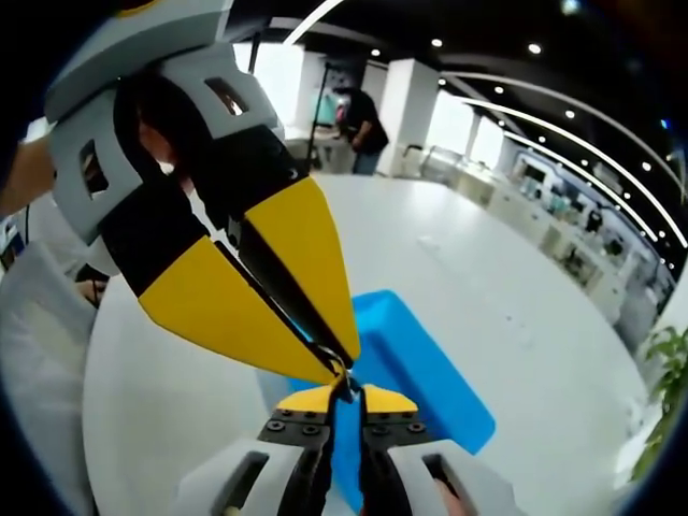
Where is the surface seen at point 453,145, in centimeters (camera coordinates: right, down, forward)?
(202.8, -245.5, 347.3)

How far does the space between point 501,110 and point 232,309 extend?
4990mm

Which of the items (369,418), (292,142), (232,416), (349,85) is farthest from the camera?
(292,142)

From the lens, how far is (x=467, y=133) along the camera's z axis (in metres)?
3.38

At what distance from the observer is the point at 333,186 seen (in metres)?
0.64

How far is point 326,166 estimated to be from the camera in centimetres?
213.9

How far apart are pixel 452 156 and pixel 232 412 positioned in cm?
304.9

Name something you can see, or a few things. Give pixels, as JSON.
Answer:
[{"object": "person", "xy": [361, 128]}]

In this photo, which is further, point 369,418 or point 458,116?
point 458,116

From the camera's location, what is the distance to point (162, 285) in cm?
3.9

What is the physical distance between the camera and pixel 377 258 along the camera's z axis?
37.7cm

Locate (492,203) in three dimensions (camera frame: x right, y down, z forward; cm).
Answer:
(146.8, -71.9, 186.4)

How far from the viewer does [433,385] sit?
185 millimetres

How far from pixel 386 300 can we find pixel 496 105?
4772mm

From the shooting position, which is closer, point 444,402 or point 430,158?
point 444,402

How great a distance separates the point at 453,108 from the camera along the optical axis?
3.00 meters

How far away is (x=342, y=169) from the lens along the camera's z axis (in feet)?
7.21

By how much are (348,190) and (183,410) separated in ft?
2.05
